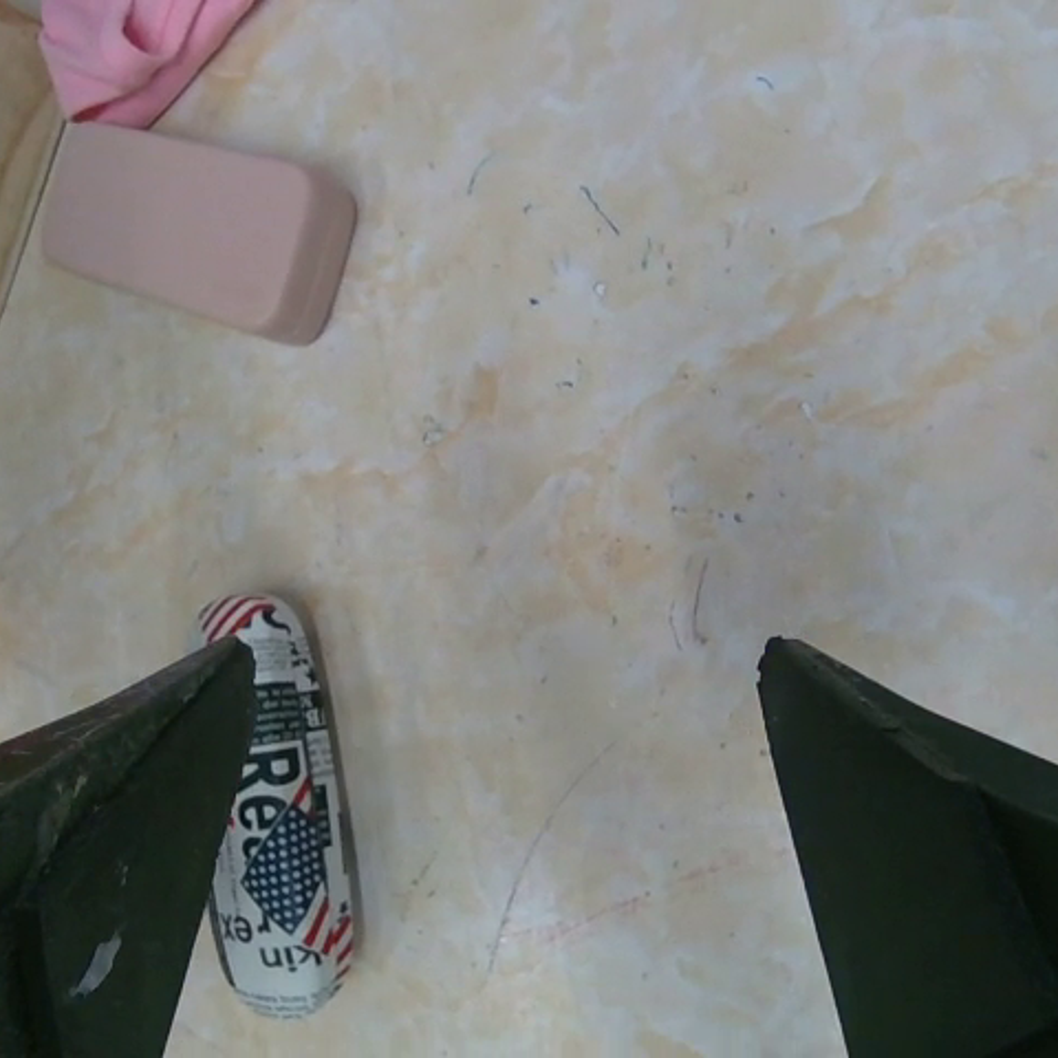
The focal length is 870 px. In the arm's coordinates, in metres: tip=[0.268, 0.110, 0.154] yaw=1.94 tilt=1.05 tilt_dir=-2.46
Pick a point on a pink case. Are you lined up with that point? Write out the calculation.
Pink case: pixel (230, 236)
Where the gripper would land if it went straight down: (732, 641)
Error right in the picture ≈ -0.190 m
Error up in the picture ≈ 0.158 m
Picture right, in the arm's axes = (cos(yaw), sin(yaw)) = (cos(1.94), sin(1.94)) = (-0.361, 0.933)
Picture up, in the arm's axes = (-sin(yaw), cos(yaw)) = (-0.933, -0.361)
Move = error right × picture right + error up × picture up = -0.190 × (-0.361, 0.933) + 0.158 × (-0.933, -0.361) = (-0.079, -0.234) m
New position = tip + move = (0.268, 0.110) + (-0.079, -0.234) = (0.189, -0.124) m
Length of the move = √((-0.079)² + (-0.234)²) = 0.247 m
Lined up (within 0.02 m)? 0.247 ≥ 0.02, so no
